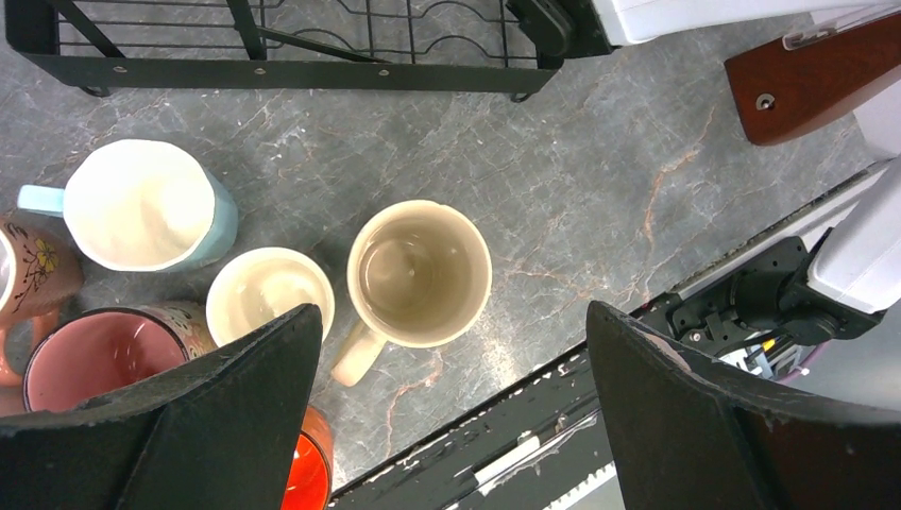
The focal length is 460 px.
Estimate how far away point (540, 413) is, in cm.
44.9
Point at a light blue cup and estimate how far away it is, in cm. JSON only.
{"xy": [145, 207], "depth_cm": 35.2}
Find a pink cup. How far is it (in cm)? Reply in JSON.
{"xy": [117, 345], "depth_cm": 34.8}
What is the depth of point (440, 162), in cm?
43.9
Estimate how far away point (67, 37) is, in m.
0.358
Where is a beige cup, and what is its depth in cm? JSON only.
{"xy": [421, 259], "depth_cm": 42.3}
